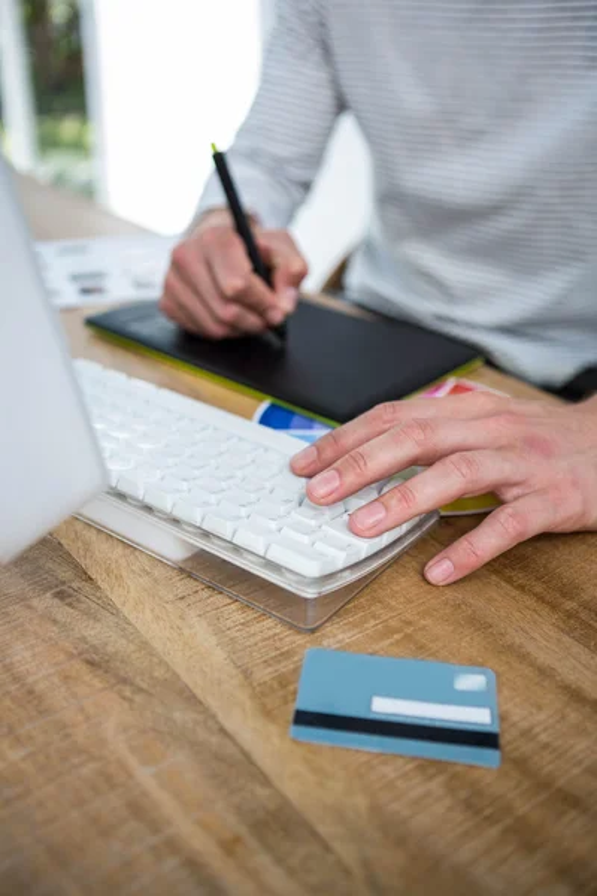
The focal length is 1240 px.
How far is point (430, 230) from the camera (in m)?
0.957
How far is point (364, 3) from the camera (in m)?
0.916
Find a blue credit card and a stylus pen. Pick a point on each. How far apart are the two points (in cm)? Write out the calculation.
Blue credit card: at (399, 707), depth ≈ 50.2 cm
Stylus pen: at (244, 227), depth ≈ 80.5 cm
Difference in the image plane ≈ 25.8 cm
Depth difference = 80.5 - 50.2 = 30.3 cm
Total distance = √(difference in the image plane² + depth difference²) = √(25.8² + 30.3²) = 39.8 cm
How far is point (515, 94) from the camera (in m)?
0.853
